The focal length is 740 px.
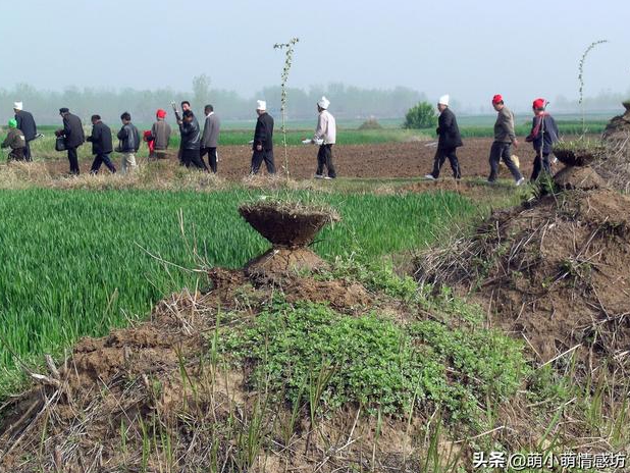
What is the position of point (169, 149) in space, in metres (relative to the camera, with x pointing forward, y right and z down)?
(29.22, -5.73, -3.44)

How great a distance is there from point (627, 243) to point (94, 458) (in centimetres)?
420

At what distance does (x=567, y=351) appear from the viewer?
4.50m

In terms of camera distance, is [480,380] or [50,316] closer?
[480,380]

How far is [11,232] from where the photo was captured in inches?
312

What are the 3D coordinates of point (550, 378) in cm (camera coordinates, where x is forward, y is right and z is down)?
(429, 137, 82)

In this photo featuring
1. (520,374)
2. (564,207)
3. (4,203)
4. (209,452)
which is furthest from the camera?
(4,203)

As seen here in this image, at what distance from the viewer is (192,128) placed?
1469 cm

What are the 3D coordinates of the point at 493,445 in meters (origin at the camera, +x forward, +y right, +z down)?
(3.17, 0.77, 0.90)

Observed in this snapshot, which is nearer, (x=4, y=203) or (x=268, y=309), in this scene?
(x=268, y=309)

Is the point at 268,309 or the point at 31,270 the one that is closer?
the point at 268,309

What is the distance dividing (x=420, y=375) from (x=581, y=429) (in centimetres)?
87

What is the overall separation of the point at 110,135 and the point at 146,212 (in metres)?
6.44

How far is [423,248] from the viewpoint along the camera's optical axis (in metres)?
7.08

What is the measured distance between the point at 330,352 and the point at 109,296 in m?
2.42

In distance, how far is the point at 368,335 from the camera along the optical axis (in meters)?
3.58

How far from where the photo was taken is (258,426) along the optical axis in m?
2.99

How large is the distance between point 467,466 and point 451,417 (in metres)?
0.25

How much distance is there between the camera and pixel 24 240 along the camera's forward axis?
7.56 metres

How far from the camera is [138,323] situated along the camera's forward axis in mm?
4196

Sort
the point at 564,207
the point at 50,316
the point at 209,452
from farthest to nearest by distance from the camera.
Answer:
the point at 564,207 > the point at 50,316 > the point at 209,452

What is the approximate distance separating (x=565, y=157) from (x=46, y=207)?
281 inches

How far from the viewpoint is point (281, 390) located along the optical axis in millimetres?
3238
